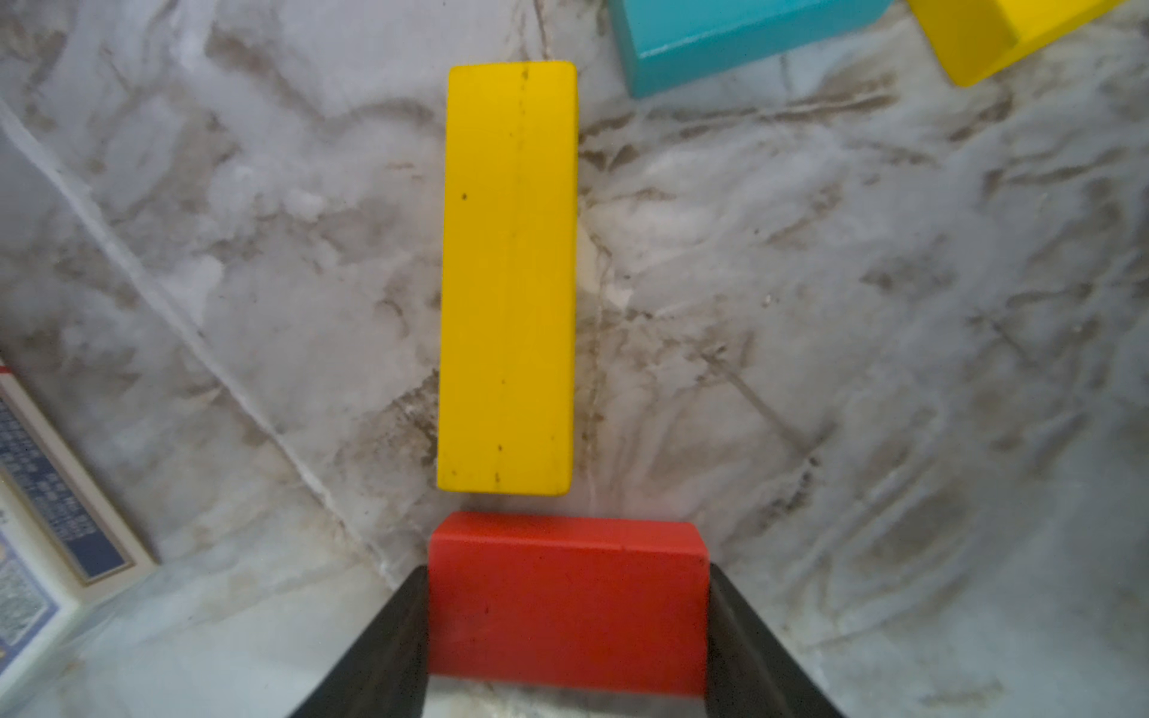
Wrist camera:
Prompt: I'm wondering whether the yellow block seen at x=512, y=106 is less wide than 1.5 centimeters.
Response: No.

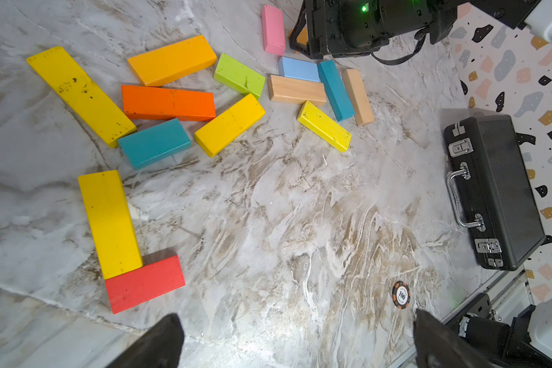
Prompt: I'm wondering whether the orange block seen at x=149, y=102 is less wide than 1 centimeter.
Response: No.

